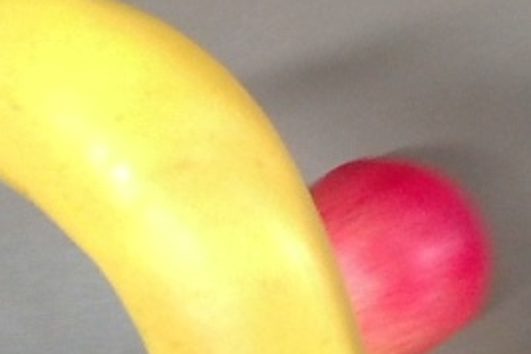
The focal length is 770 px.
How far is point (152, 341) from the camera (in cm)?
12.2
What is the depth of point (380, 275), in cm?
24.8
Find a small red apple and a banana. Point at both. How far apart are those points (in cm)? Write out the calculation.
Small red apple: pixel (408, 233), depth ≈ 25.0 cm
Banana: pixel (68, 92), depth ≈ 11.3 cm
Gap in the image plane ≈ 6.3 cm
Depth gap = 25.0 − 11.3 = 13.7 cm
Straight-line distance = √(gap in the image plane² + depth gap²) = √(6.3² + 13.7²) = 15.1 cm
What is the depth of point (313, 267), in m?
0.122
